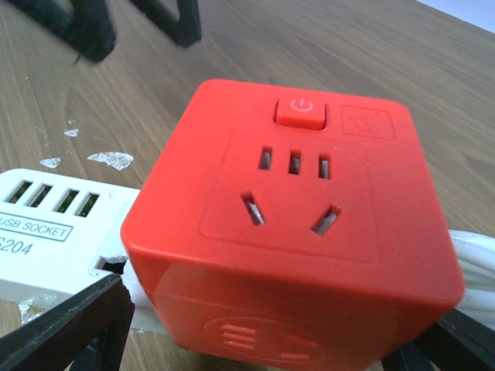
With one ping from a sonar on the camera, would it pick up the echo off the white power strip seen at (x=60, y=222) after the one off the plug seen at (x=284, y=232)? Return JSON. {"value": "yes"}
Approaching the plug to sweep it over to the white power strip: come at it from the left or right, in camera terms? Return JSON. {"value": "right"}
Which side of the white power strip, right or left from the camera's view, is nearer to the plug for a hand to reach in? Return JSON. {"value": "right"}
